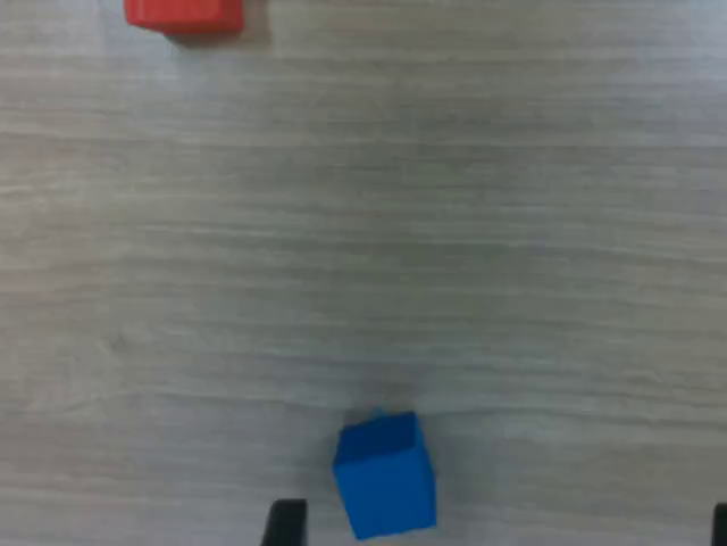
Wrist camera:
sensor-to-point (546, 339) distance (centimetres): 21.7
depth reading for point (216, 237) (centimetres): 21.6
distance from point (25, 452) to point (337, 208) (centimetres): 13.6
